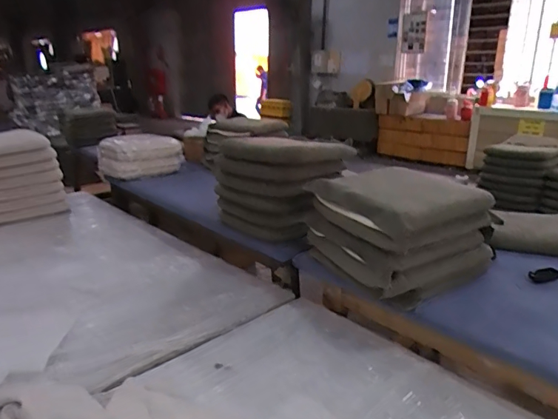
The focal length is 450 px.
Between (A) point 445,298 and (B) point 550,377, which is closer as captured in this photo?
(B) point 550,377

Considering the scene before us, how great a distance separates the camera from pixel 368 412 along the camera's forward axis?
3.593 ft

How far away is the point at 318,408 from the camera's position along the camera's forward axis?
110.6 cm

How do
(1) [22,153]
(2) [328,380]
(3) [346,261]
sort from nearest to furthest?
(2) [328,380] < (3) [346,261] < (1) [22,153]

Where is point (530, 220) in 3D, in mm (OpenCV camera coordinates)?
(1061, 45, 1874)

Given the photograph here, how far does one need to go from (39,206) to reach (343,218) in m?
1.939

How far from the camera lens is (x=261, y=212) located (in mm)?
1789

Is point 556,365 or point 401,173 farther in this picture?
point 401,173

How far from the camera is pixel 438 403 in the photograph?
1.116 meters

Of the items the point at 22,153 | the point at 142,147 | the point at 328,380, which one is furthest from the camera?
the point at 142,147

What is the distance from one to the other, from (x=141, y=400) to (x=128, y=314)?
0.565 meters

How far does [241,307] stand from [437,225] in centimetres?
71.4

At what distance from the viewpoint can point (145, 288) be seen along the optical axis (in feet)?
5.477

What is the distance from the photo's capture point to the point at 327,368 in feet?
4.079

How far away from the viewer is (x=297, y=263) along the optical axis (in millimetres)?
1682

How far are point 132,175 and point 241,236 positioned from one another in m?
1.277

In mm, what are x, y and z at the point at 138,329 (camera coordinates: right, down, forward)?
(-451, 386, 1430)

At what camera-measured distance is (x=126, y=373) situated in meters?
1.225

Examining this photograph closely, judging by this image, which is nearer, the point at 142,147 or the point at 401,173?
the point at 401,173

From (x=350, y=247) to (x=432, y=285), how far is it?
10.58 inches

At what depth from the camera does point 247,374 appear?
1.216 metres

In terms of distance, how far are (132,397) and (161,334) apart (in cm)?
37.4

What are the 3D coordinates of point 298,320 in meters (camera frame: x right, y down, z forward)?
(0.064, 0.359, 1.446)
